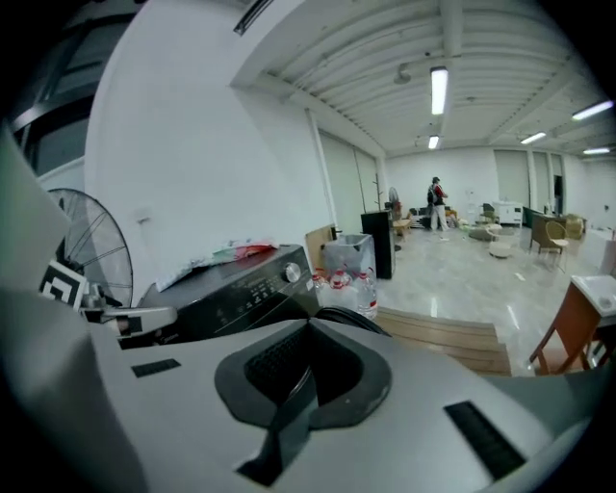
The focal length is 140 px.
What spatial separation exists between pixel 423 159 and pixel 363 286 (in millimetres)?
5005

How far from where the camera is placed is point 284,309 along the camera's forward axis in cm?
44.9

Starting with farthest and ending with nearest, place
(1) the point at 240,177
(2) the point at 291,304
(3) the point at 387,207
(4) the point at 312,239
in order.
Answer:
1. (3) the point at 387,207
2. (4) the point at 312,239
3. (1) the point at 240,177
4. (2) the point at 291,304

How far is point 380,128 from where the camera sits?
2537mm

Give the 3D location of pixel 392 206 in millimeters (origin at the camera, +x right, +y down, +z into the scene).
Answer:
(1756, -858, 2750)

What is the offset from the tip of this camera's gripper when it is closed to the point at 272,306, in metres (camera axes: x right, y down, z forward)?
(-0.101, 0.126, 0.309)

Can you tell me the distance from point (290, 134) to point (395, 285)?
231.0cm

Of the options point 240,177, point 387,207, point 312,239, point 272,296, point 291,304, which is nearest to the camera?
point 272,296

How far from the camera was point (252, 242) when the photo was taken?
0.561m

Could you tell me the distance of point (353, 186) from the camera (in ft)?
9.119

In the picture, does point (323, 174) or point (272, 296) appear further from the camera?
point (323, 174)

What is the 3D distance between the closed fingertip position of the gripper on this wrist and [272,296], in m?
0.338

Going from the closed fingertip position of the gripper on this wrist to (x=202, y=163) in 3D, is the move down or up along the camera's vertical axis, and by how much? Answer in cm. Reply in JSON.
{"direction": "up", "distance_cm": 64.8}

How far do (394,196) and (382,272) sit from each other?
1698 millimetres

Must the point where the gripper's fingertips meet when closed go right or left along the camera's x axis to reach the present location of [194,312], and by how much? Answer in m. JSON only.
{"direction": "left", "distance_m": 0.249}

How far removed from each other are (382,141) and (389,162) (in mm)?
1154

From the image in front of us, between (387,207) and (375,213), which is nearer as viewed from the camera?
(375,213)

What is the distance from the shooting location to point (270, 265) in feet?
1.377

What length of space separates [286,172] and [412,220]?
4494 mm

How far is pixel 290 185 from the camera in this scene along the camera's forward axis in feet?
4.610

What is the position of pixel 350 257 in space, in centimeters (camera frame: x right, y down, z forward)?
(44.5, 10.7, 149.2)

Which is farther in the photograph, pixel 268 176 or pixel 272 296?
pixel 268 176

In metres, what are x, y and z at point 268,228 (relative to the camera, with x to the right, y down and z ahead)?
(-0.353, -0.163, 1.239)

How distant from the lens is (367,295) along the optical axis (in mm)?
1216

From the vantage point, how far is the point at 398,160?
155.47 inches

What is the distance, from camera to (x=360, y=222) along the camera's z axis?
293.4 centimetres

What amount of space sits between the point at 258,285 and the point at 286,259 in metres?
0.125
